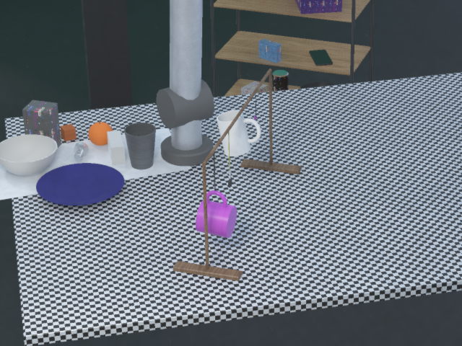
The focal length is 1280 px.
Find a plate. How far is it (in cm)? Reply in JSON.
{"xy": [80, 184], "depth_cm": 335.6}
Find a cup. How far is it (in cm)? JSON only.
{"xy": [141, 144], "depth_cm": 338.2}
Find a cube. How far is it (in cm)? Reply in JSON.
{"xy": [68, 132], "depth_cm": 357.7}
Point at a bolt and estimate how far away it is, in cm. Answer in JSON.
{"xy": [80, 150], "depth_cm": 347.6}
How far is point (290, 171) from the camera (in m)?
3.387
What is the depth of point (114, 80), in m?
5.467
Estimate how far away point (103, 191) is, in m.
3.319
